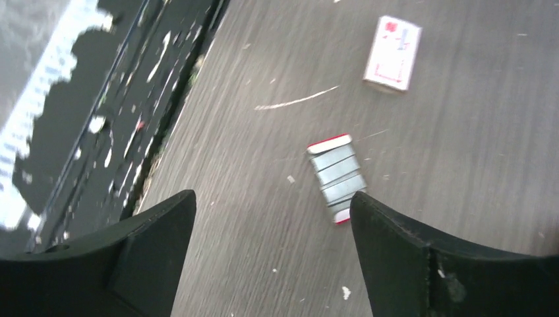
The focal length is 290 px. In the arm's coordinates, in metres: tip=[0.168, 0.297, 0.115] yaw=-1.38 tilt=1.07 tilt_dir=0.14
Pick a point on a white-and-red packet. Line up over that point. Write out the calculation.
White-and-red packet: pixel (392, 52)
Going straight down, the gripper lands at: (263, 205)
Error right in the image ~ 0.119 m
Error up in the image ~ 0.138 m
Image right, in the arm's axes = (cos(yaw), sin(yaw)) = (cos(-1.38), sin(-1.38)) = (0.190, -0.982)
Image up, in the arm's axes = (-sin(yaw), cos(yaw)) = (0.982, 0.190)
Move = error right * image right + error up * image up = 0.119 * (0.190, -0.982) + 0.138 * (0.982, 0.190) = (0.158, -0.091) m
Target = tip + move = (0.168, 0.297) + (0.158, -0.091) = (0.326, 0.206) m
Length of the move = sqrt(0.158**2 + (-0.091)**2) = 0.182 m
Lined up before the move (within 0.02 m)? 0.182 >= 0.02, so no
